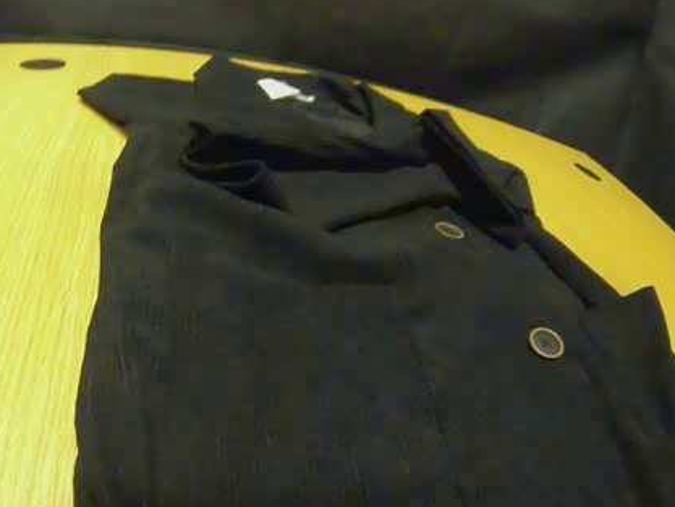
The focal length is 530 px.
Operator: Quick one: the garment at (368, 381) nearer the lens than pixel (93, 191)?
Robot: Yes
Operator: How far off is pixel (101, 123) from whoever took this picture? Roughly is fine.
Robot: 36 cm
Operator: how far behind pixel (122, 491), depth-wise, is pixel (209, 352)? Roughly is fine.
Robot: 6 cm
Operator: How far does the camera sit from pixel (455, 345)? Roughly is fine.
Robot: 24 cm
